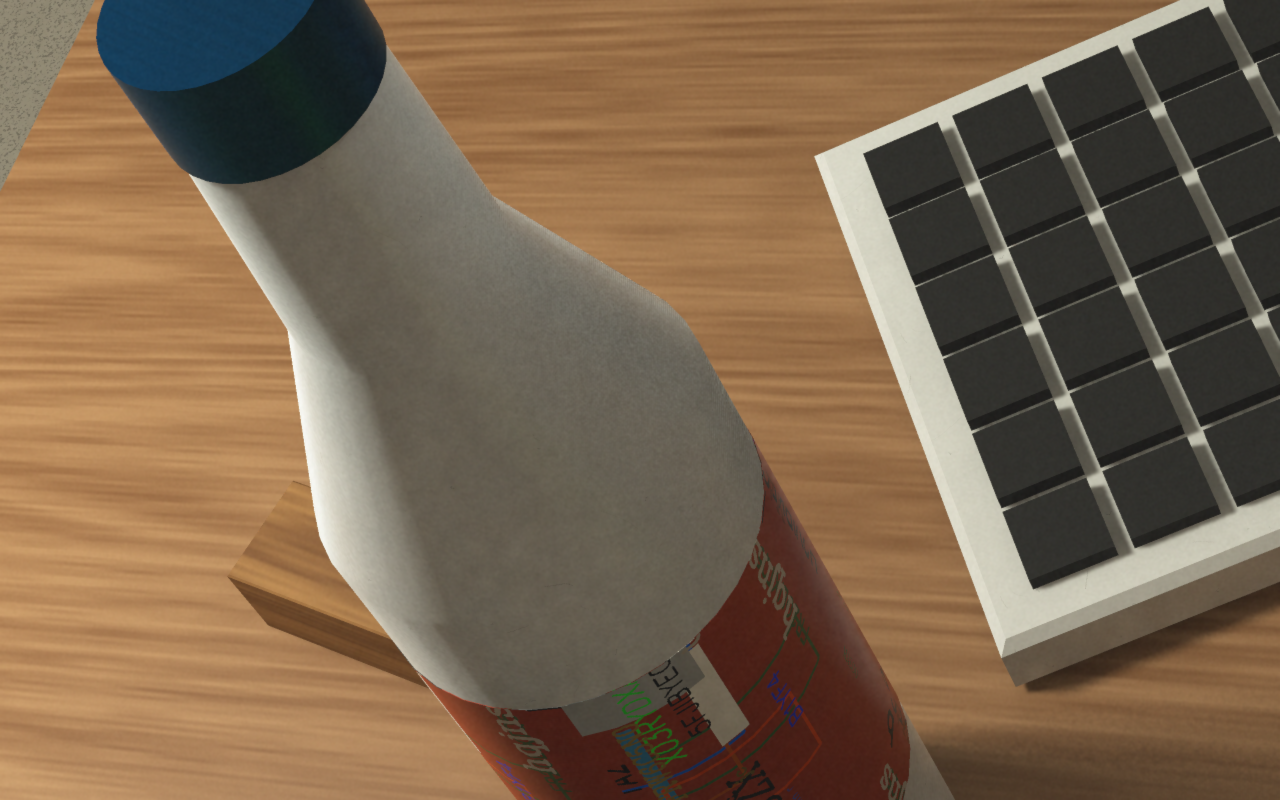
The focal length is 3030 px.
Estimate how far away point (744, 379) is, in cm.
60.0
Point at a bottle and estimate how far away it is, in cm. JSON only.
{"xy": [514, 439], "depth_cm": 39.3}
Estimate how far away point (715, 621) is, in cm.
42.4
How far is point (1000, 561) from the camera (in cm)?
53.6
